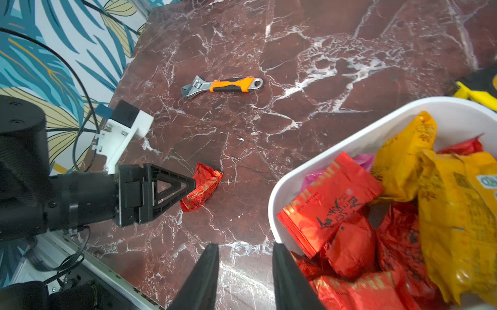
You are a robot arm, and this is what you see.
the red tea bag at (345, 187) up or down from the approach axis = down
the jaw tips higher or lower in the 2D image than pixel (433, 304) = higher
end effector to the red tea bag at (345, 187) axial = 3.8 inches
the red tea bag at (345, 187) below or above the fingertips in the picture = above
